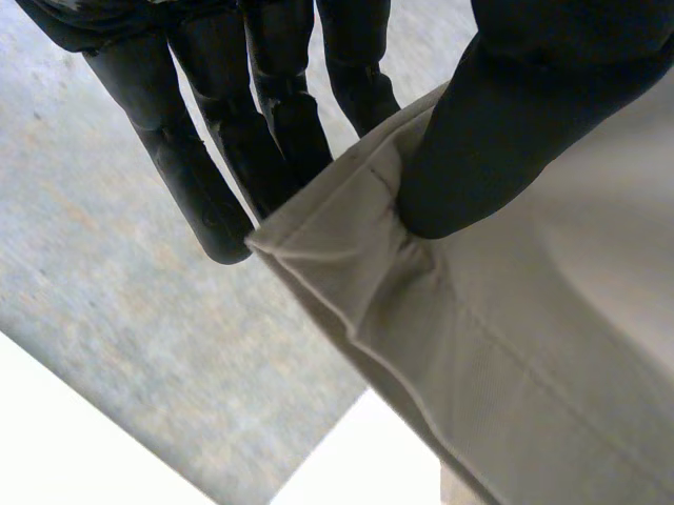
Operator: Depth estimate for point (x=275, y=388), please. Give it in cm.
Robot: roughly 75.0 centimetres
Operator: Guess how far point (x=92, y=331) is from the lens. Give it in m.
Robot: roughly 0.700 metres
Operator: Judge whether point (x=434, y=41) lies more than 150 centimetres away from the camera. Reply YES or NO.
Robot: NO
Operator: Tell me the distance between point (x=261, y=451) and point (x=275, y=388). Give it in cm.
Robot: roughly 11.7 centimetres
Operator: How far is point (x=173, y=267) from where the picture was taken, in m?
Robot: roughly 0.720 metres
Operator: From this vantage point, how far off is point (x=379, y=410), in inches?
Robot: roughly 26.9 inches
